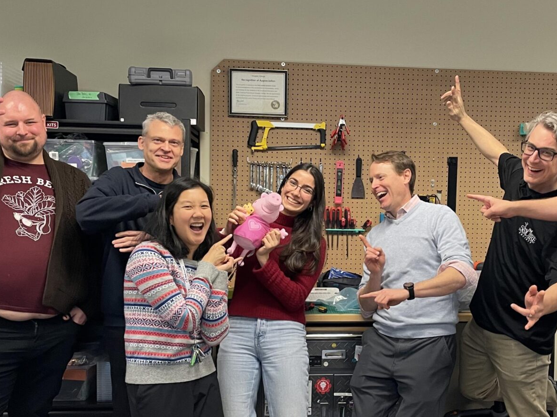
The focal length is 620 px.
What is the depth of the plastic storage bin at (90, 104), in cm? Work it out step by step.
Endpoints: (64, 106), (117, 106)
True size ≈ 26.8 cm
Size in the image = 117 − 64 = 53 px
Depth = focal length × true size ÷ size in the image = 620 × 26.8 ÷ 53 = 313.5 cm
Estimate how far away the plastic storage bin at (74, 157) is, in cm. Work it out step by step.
Endpoints: (48, 139), (104, 170)
True size ≈ 31.0 cm
Size in the image = √((104 − 48)² + (170 − 139)²) = 64 px
Depth = focal length × true size ÷ size in the image = 620 × 31.0 ÷ 64 = 300.3 cm
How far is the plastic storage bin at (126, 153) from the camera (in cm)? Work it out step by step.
Endpoints: (105, 155), (143, 155)
True size ≈ 18.7 cm
Size in the image = 143 − 105 = 38 px
Depth = focal length × true size ÷ size in the image = 620 × 18.7 ÷ 38 = 305.1 cm
